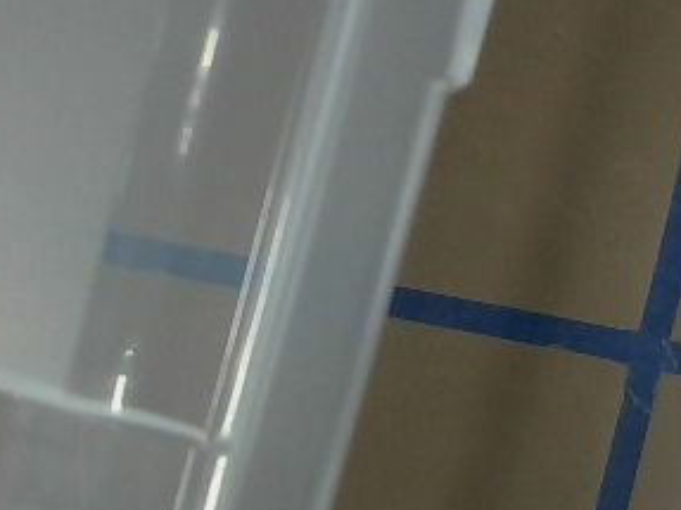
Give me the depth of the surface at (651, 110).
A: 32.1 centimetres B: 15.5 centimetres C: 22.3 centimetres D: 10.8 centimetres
A
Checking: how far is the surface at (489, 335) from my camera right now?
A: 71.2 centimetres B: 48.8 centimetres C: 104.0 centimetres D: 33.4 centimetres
D
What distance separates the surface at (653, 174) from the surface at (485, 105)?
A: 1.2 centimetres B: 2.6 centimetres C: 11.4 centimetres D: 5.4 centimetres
D
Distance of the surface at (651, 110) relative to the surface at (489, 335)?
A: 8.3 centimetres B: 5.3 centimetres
A
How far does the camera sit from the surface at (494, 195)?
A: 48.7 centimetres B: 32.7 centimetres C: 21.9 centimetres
B
